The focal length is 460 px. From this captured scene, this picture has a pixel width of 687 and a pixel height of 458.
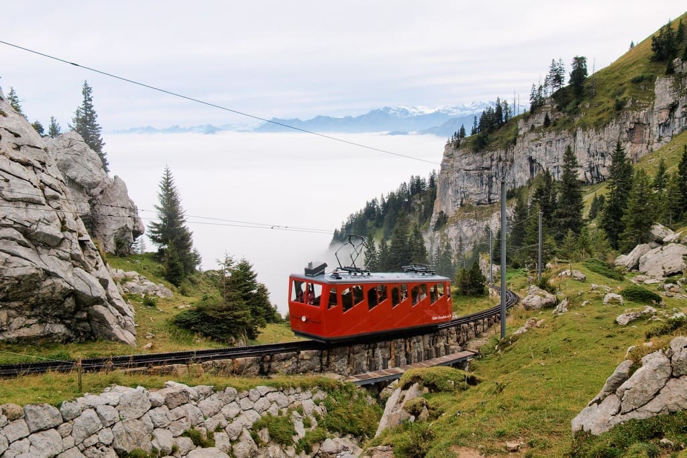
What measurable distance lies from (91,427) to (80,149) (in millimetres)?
30492

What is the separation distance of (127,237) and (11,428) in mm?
31966

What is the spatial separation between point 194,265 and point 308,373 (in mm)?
34612

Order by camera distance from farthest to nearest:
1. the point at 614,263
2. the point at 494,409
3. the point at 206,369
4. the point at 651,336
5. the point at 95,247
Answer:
the point at 614,263 → the point at 95,247 → the point at 206,369 → the point at 494,409 → the point at 651,336

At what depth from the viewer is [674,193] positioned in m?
53.6

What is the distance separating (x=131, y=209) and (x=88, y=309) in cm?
2308

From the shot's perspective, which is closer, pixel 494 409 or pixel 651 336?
pixel 651 336

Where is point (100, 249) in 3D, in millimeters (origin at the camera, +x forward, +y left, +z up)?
(26859, 14317, -1188)

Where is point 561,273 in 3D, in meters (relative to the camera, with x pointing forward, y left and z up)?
(34.66, -16.58, -3.42)

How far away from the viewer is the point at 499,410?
12.7 metres

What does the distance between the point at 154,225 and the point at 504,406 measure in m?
43.2

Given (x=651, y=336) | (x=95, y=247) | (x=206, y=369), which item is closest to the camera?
(x=651, y=336)

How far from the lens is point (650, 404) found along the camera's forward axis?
8.77 m

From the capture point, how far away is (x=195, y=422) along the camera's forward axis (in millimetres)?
13773

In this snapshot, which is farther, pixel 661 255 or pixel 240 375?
pixel 661 255

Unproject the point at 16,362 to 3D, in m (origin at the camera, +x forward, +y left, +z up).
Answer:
(16.02, 11.51, -4.70)

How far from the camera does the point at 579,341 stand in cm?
1812

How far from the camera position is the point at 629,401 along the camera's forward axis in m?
9.02

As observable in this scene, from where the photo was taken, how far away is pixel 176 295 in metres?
32.7

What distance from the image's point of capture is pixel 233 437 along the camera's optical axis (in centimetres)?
1429

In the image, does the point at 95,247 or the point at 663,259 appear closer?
the point at 95,247

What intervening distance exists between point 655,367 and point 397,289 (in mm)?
15011

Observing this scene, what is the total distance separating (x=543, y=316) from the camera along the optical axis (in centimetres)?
2697
